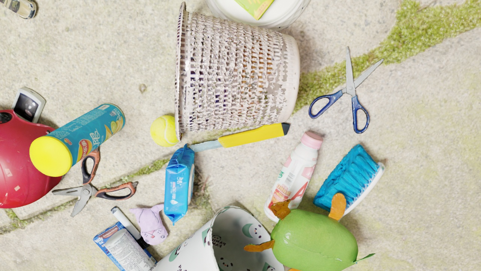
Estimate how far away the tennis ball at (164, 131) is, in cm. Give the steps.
Edges: (166, 114), (166, 147)
Real size across the view ~ 6.6 cm
Size in the image = 147 - 114 = 33 px
Focal length ~ 340 px
Distance = focal length * real size / size in the image = 340 * 6.6 / 33 = 68.0 cm
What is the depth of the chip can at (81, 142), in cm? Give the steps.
Edges: (33, 165), (125, 117)
Real size across the view ~ 19.6 cm
Size in the image = sqrt((125 - 33)**2 + (165 - 117)**2) = 104 px
Distance = focal length * real size / size in the image = 340 * 19.6 / 104 = 64.1 cm
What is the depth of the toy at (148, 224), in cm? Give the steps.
Edges: (146, 207), (152, 245)
Real size across the view ~ 8.9 cm
Size in the image = sqrt((152 - 146)**2 + (245 - 207)**2) = 38 px
Distance = focal length * real size / size in the image = 340 * 8.9 / 38 = 79.6 cm
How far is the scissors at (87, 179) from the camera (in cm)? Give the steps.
Edges: (98, 146), (54, 194)
Real size across the view ~ 15.4 cm
Size in the image = sqrt((98 - 54)**2 + (194 - 146)**2) = 65 px
Distance = focal length * real size / size in the image = 340 * 15.4 / 65 = 80.6 cm
